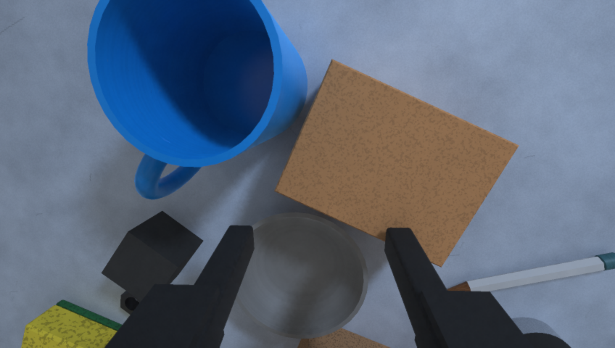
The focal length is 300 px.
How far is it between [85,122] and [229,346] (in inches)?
8.05

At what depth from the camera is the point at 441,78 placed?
0.605ft

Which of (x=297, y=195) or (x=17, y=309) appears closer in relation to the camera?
(x=297, y=195)

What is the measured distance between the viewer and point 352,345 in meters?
0.22

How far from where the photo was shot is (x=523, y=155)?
0.19 meters

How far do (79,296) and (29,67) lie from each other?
0.594ft

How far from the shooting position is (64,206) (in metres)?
0.23

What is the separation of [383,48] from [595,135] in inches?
5.56

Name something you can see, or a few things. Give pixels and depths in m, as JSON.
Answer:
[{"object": "bowl", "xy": [302, 276], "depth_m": 0.219}, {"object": "pencil", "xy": [539, 274], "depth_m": 0.197}, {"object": "mug", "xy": [192, 82], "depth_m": 0.180}, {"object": "block", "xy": [151, 254], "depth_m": 0.188}, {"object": "box", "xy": [391, 162], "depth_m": 0.148}]

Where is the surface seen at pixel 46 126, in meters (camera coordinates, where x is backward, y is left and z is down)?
(-0.216, 0.189, -0.034)

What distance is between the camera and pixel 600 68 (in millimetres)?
175

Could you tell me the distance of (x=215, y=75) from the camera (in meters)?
0.19

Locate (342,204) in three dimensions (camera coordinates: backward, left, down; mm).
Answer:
(-155, -18, 16)

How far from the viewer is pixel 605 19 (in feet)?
0.56

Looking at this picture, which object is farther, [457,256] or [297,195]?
[457,256]

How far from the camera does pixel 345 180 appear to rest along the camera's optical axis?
0.499ft

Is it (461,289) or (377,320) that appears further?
(377,320)

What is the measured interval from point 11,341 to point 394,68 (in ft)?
1.29
